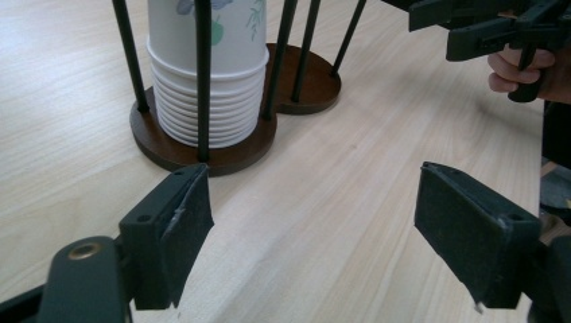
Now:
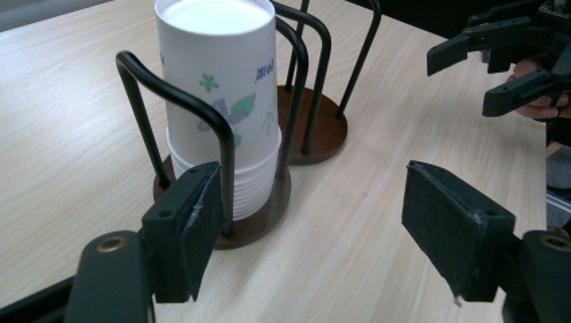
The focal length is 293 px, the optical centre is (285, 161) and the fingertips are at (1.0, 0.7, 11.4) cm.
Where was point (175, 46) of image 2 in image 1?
out of view
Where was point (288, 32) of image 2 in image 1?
out of view
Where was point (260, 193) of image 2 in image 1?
[242, 122]
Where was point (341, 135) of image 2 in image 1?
[333, 91]
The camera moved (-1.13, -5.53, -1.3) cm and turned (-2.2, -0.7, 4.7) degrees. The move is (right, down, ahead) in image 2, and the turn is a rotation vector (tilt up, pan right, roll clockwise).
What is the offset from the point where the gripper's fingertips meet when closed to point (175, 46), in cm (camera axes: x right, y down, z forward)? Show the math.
Same point in image 1: out of view, so can't triangulate
Estimated depth: about 12.5 cm
Right of the camera = (x - centre x) * depth / focal length = (175 - 285) * 12.5 / 293 = -4.7 cm
Down from the camera = (y - centre y) * depth / focal length = (46 - 161) * 12.5 / 293 = -4.9 cm
From the fingertips = (right, down, depth) - fingertips = (-4.7, -4.9, 12.5) - (1.0, 0.7, 11.4) = (-5.7, -5.6, 1.1) cm
Is that point where the fingertips would close? no
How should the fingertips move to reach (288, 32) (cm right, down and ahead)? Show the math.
Same point in image 1: out of view, so can't triangulate
Estimated depth: about 16.2 cm
Right of the camera = (x - centre x) * depth / focal length = (288 - 285) * 16.2 / 293 = 0.2 cm
Down from the camera = (y - centre y) * depth / focal length = (32 - 161) * 16.2 / 293 = -7.1 cm
From the fingertips = (right, down, depth) - fingertips = (0.2, -7.1, 16.2) - (1.0, 0.7, 11.4) = (-0.8, -7.8, 4.8) cm
Is that point where the fingertips would close? no
